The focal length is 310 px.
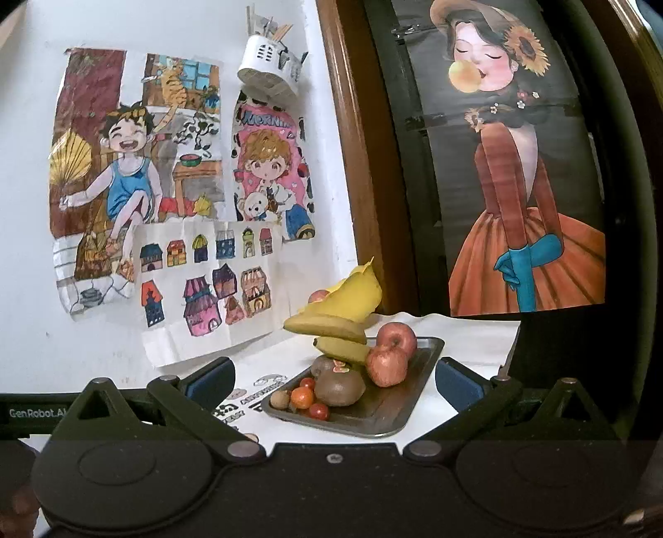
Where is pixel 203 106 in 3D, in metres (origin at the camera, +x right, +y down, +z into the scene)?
(-0.303, -0.416, 0.601)

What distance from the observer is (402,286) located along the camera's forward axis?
1060 millimetres

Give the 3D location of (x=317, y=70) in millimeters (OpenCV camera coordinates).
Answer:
(-51, -713, 867)

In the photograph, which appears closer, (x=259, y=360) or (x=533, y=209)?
(x=259, y=360)

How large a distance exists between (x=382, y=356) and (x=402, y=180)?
2.553 feet

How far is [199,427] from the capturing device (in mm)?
62

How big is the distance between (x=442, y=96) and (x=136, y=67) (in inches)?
38.07

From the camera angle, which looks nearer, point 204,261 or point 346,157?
point 204,261

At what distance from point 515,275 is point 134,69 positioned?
4.190ft

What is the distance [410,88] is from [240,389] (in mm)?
1099

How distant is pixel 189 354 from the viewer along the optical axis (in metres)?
0.60

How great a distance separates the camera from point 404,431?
369 millimetres

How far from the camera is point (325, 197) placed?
3.147ft

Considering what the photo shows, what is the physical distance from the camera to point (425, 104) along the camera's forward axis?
0.95 metres

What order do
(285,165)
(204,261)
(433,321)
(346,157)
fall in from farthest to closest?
(346,157), (285,165), (433,321), (204,261)

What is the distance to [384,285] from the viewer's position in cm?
96.3

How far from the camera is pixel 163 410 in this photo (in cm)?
6.9

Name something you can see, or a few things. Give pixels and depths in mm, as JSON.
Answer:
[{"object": "yellow bowl", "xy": [352, 298], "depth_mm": 763}]
